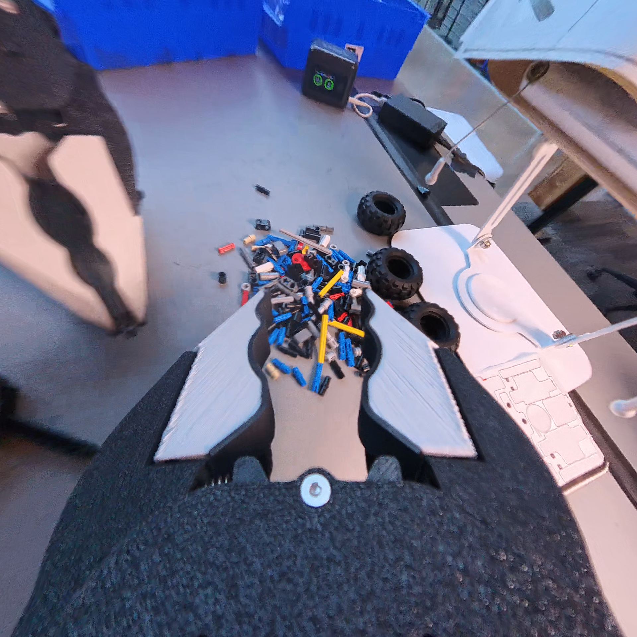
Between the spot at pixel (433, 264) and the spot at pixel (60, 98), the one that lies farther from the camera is the spot at pixel (433, 264).
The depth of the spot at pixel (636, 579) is 199 mm.
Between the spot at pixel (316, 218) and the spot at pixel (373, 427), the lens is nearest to the spot at pixel (373, 427).
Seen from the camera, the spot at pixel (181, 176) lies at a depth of 272 mm.
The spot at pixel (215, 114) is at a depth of 338 mm.
